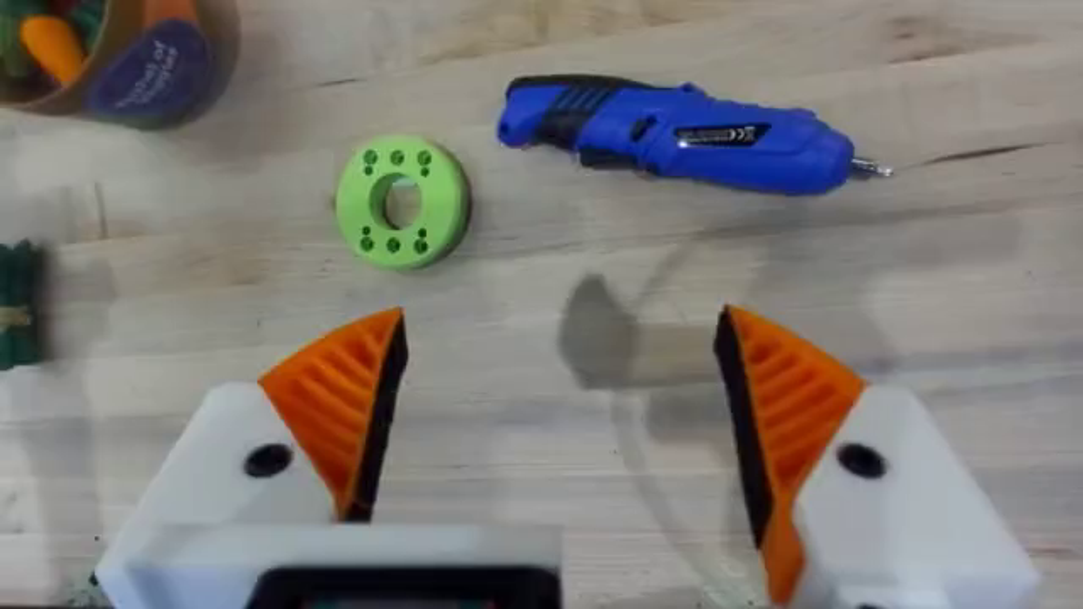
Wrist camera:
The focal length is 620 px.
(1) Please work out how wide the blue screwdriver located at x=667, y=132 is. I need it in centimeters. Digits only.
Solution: 4.8
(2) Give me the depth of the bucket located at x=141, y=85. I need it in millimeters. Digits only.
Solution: 400
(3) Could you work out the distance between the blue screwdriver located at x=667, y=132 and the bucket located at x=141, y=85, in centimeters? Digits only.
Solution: 33.7
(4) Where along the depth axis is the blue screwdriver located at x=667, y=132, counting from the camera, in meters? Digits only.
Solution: 0.345
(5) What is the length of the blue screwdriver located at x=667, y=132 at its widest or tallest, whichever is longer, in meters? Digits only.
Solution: 0.197
